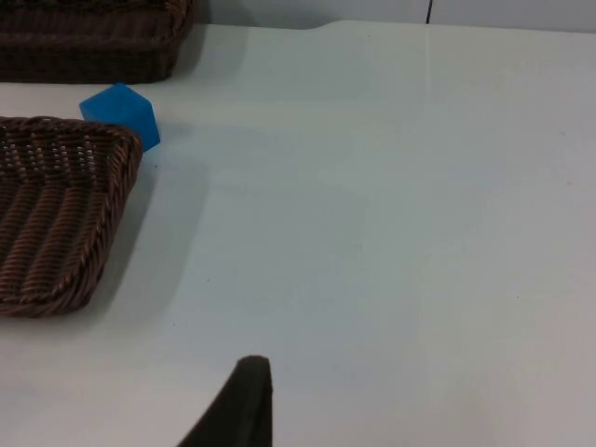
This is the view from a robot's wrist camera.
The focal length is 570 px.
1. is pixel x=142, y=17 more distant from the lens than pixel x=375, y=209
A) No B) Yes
B
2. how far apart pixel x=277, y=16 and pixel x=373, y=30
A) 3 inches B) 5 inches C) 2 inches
B
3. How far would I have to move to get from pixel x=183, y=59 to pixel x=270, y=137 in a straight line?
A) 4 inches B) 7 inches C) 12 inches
B
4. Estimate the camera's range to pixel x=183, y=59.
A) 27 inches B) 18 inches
A
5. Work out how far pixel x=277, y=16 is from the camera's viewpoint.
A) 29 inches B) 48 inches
A
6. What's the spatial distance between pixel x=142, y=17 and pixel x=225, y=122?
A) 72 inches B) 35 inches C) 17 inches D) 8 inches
D
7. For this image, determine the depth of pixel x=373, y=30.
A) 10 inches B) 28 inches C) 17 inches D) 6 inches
B
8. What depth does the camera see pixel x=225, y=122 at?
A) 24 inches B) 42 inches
A
